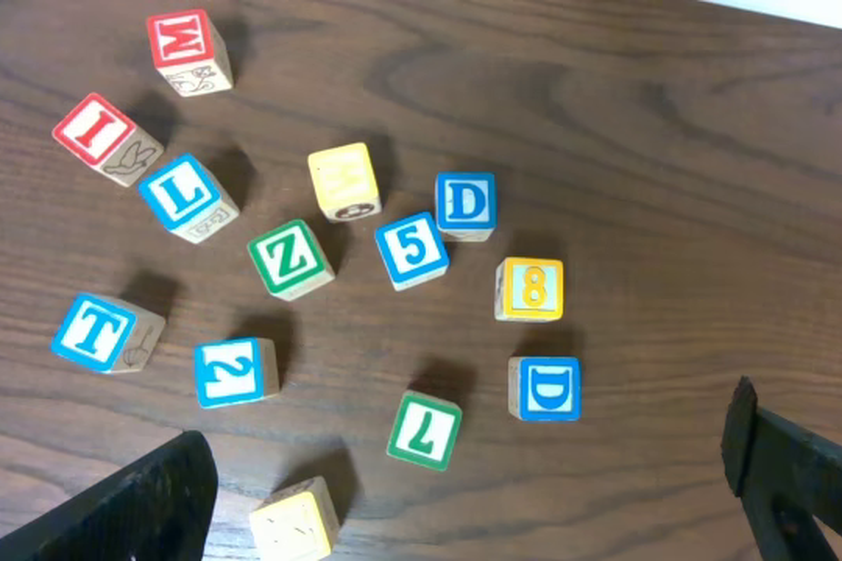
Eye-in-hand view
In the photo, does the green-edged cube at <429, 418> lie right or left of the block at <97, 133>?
Right.
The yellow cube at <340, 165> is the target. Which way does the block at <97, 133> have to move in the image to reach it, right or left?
Right.
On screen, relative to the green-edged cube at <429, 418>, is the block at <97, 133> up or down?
Up.
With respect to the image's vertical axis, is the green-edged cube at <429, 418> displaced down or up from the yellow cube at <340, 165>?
Down.
